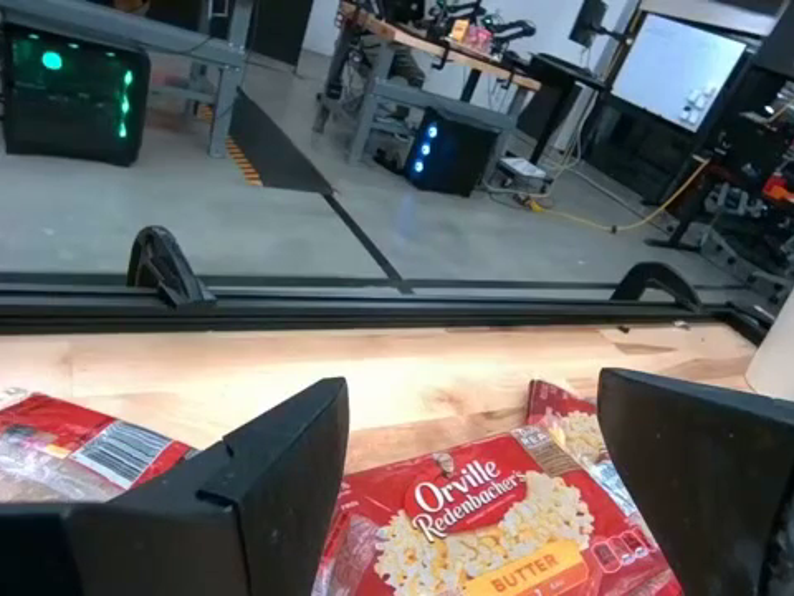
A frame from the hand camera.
the butter popcorn packet at pixel (475, 514) offset from gripper (L/R) (cm; positive means right) = +1.6
fingertips to the butter popcorn packet at pixel (475, 514) along approach axis (cm) = 11.4
Vertical gripper aim correction toward the butter popcorn packet at pixel (475, 514) (wrist cam) = down
